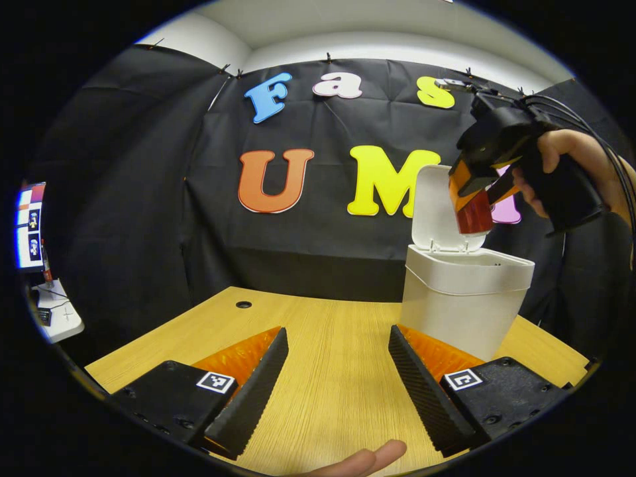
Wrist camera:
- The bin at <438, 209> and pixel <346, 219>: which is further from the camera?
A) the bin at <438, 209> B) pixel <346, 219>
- B) pixel <346, 219>
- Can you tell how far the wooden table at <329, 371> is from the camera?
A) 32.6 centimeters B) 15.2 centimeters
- A) 32.6 centimeters
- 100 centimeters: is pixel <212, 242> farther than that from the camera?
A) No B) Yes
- A) No
